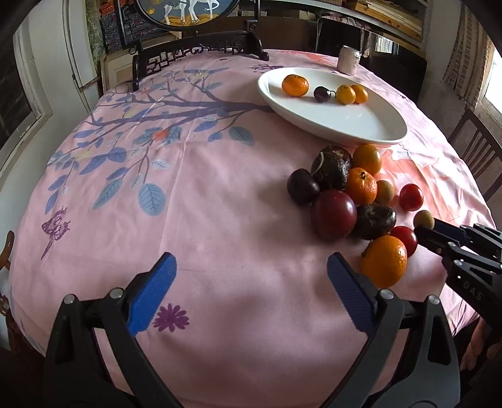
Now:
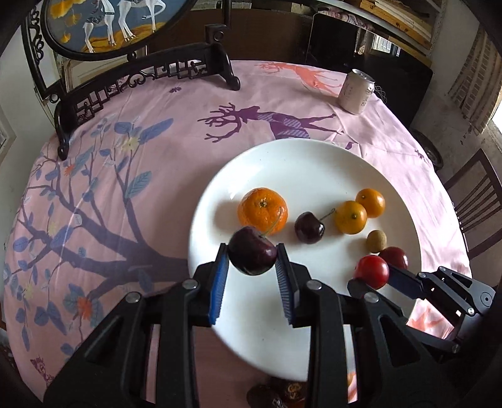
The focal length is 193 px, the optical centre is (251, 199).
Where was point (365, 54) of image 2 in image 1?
[370, 57]
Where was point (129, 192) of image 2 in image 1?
[206, 89]
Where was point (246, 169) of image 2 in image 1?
[282, 74]
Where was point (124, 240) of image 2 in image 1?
[204, 102]
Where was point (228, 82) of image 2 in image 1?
[260, 57]
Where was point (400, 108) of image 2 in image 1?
hidden
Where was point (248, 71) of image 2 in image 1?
[272, 53]
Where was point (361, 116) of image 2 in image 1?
[354, 76]
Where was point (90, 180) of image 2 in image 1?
[169, 90]
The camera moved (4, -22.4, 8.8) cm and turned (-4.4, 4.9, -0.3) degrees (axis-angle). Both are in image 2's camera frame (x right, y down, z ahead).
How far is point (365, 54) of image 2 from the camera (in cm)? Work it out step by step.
Same point in image 1: (370, 57)
Lens distortion: too large to triangulate
Estimated depth ≈ 154.8 cm
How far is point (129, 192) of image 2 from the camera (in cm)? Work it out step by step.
Same point in image 1: (206, 89)
Lens distortion: too large to triangulate
Estimated depth ≈ 20.2 cm
